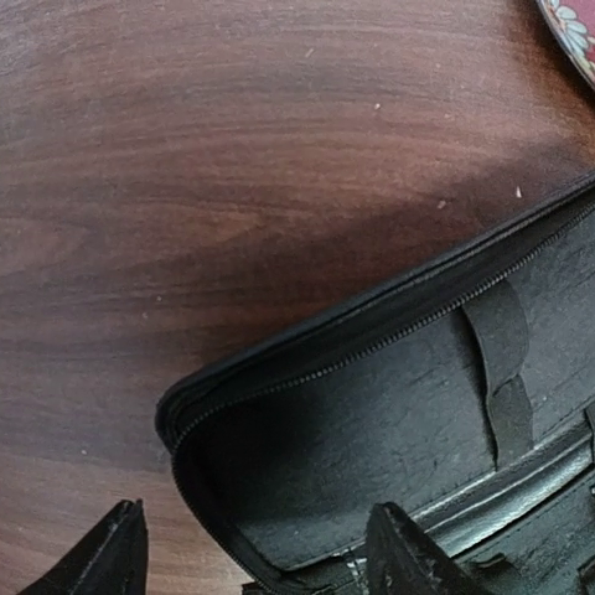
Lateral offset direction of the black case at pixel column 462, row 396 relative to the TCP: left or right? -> right
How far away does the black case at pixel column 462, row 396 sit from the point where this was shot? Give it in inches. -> 5.0 inches
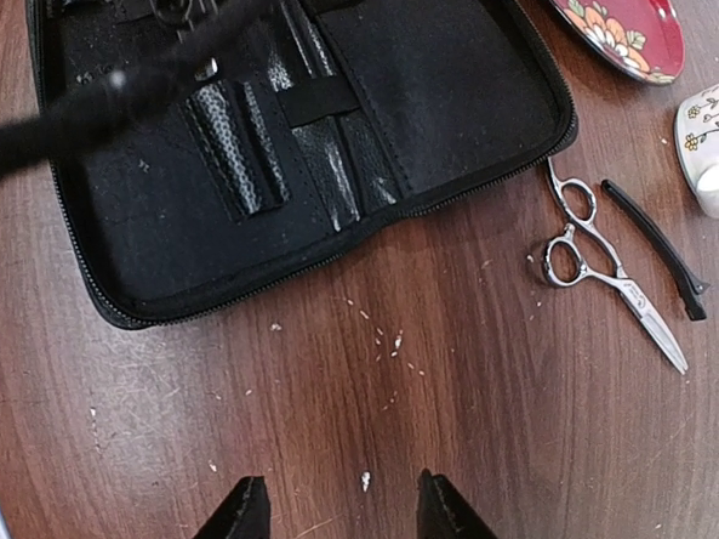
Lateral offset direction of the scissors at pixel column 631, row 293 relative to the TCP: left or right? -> right
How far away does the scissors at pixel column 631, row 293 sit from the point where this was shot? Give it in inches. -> 7.1 inches
